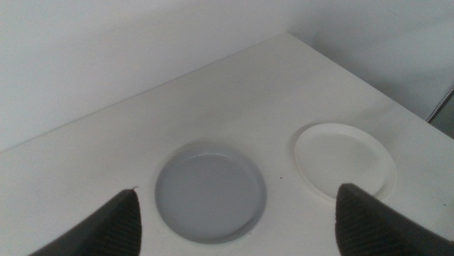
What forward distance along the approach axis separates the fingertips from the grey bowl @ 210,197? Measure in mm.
367

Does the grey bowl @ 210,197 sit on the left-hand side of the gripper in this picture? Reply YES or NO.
YES

